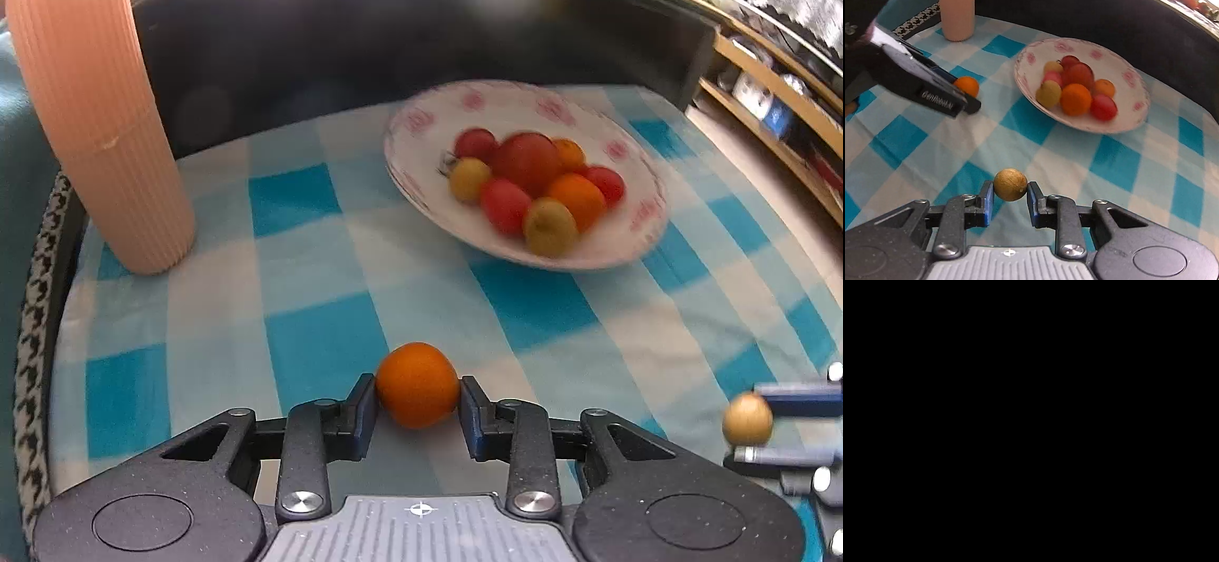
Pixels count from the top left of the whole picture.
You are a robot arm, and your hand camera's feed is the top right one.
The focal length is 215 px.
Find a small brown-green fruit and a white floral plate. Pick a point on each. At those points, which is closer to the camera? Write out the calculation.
Small brown-green fruit: pixel (1010, 184), depth ≈ 13.1 cm
White floral plate: pixel (1135, 97), depth ≈ 24.0 cm
Depths: 13.1 < 24.0
Closer: small brown-green fruit
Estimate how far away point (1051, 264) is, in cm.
5.2
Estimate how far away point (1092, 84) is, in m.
0.233
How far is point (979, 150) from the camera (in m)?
0.213
